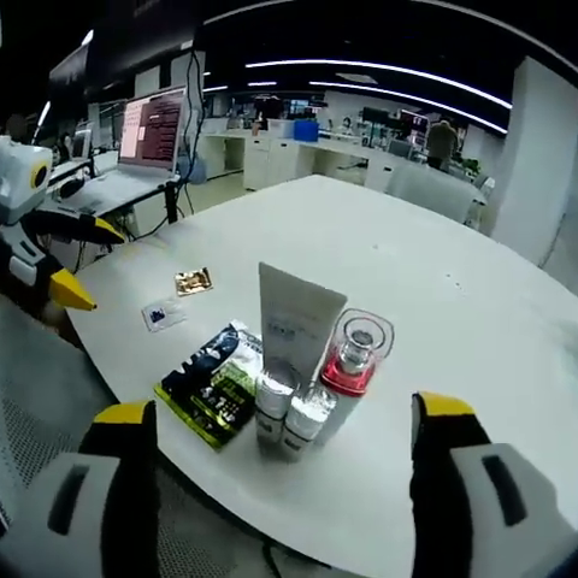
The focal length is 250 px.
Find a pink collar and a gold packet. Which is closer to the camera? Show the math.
Pink collar: at (352, 355), depth ~ 15.5 cm
Gold packet: at (193, 281), depth ~ 43.7 cm
Comparison: 15.5 < 43.7
Answer: pink collar
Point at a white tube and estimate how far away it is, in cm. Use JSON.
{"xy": [298, 319], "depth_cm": 16.4}
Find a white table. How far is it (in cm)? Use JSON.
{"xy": [469, 313], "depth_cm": 41.6}
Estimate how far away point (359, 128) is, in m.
4.33
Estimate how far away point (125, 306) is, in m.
0.37
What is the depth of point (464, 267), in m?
0.56
